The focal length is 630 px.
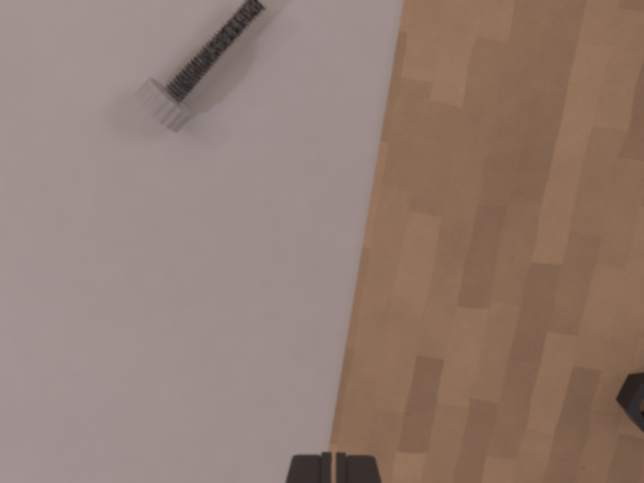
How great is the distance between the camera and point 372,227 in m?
0.233

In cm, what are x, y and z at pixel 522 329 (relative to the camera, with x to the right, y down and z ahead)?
(7.6, 3.3, 23.9)

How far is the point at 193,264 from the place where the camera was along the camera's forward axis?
9.39 inches

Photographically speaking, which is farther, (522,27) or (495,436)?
(495,436)

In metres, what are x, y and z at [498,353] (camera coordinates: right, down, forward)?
(0.067, 0.043, 0.240)

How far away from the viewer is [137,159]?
0.762ft

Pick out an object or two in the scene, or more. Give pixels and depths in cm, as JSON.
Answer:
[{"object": "bolt", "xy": [172, 96], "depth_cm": 21.6}]

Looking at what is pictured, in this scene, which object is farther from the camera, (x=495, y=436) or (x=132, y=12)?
(x=495, y=436)

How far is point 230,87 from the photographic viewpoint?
22.7 centimetres

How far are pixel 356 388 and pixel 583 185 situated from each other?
0.372ft

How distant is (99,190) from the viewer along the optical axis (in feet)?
0.769

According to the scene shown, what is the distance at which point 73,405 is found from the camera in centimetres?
24.9

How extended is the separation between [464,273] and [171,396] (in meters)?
0.123

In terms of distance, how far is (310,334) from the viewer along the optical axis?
0.242 meters

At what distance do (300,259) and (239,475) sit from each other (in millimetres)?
92

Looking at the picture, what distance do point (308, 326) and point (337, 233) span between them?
0.123 feet

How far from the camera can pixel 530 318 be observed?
238mm
